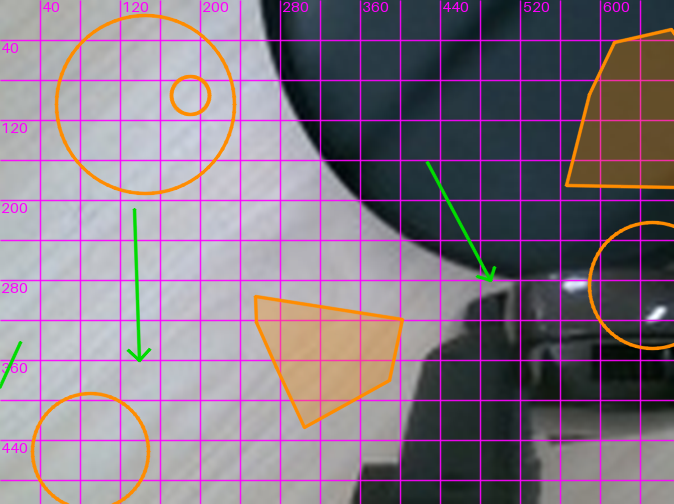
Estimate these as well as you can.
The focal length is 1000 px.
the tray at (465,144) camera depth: 0.277 m
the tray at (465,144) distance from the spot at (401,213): 0.026 m
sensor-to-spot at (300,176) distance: 0.283 m
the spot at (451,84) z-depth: 0.276 m
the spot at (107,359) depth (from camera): 0.294 m
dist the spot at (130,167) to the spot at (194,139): 0.019 m
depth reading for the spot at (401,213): 0.280 m
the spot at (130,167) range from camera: 0.288 m
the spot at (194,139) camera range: 0.286 m
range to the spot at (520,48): 0.273 m
